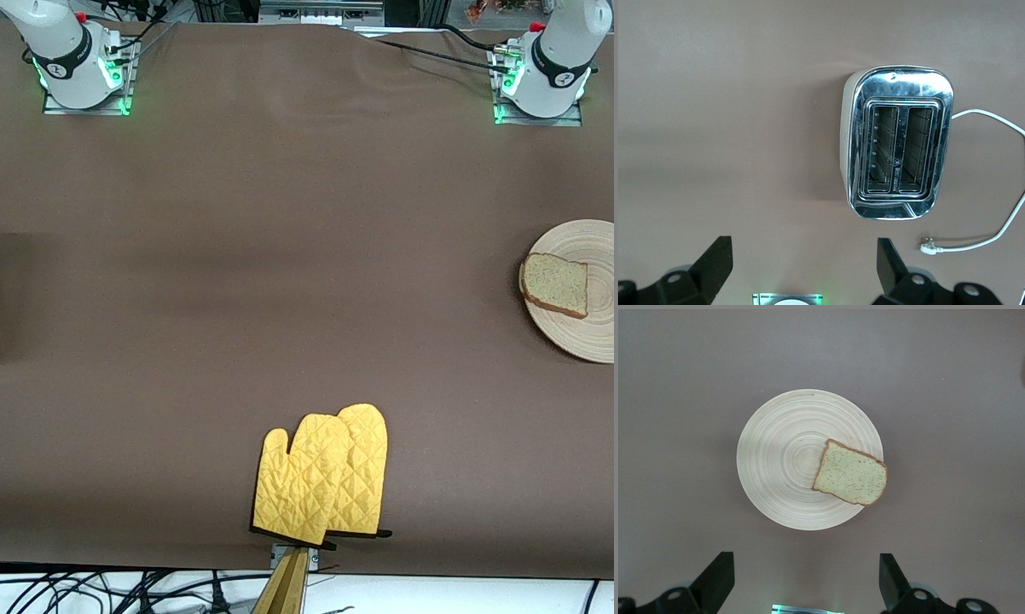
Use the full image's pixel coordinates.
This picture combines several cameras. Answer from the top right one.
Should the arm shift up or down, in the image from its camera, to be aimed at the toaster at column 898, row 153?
up
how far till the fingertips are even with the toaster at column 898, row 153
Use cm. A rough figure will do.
about 22 centimetres
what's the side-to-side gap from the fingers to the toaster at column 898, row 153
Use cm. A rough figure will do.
right 13 centimetres
